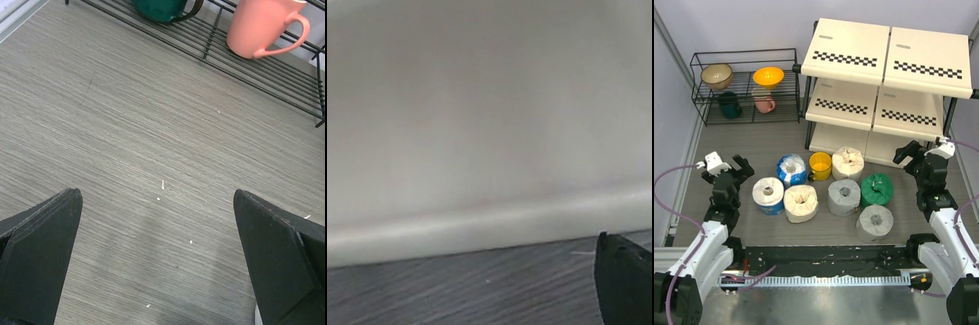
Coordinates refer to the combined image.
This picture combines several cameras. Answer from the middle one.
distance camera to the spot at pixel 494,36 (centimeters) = 32.3
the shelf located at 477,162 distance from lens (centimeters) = 30.0
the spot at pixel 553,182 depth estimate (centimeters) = 28.3
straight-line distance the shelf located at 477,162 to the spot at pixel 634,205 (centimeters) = 8.0
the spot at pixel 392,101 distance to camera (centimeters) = 33.2
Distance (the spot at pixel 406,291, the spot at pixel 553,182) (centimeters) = 10.1
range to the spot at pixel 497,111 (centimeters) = 30.7
